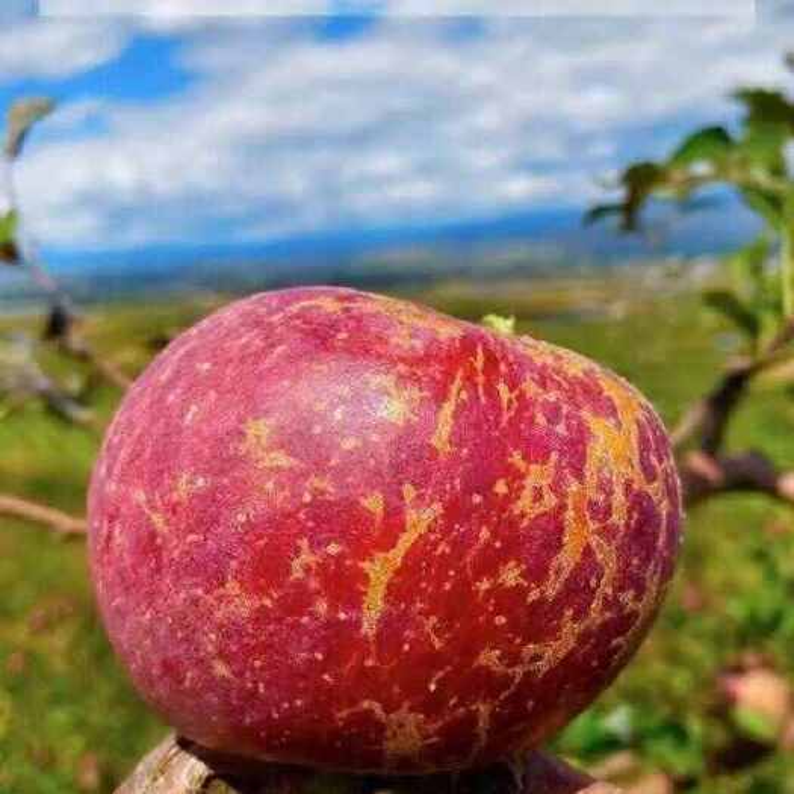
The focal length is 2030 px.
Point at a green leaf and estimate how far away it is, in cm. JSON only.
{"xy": [638, 189], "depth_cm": 101.7}
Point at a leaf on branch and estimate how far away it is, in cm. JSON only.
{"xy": [704, 147], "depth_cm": 98.6}
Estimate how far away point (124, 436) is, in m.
0.709
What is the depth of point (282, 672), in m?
0.674
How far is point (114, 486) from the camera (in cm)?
70.5
